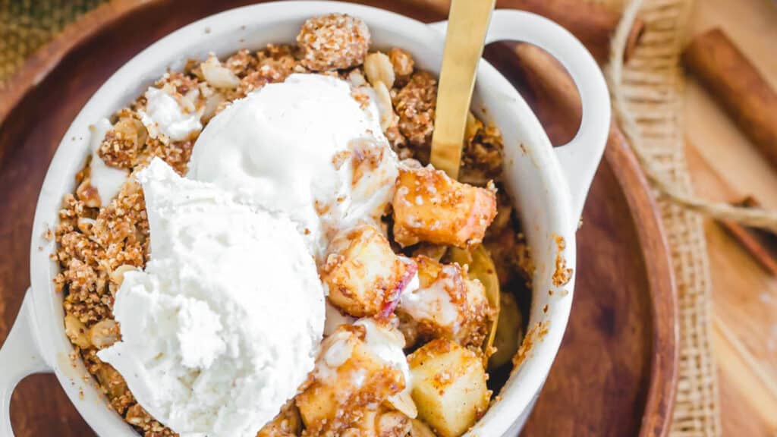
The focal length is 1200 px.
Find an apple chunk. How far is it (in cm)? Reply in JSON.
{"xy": [440, 209], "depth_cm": 28.7}
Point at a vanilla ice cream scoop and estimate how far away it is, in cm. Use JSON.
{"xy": [302, 155], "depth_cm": 28.5}
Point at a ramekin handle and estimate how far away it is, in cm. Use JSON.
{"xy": [585, 83], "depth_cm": 30.0}
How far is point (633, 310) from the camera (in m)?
0.334
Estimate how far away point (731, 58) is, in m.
0.387
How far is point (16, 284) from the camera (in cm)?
32.9
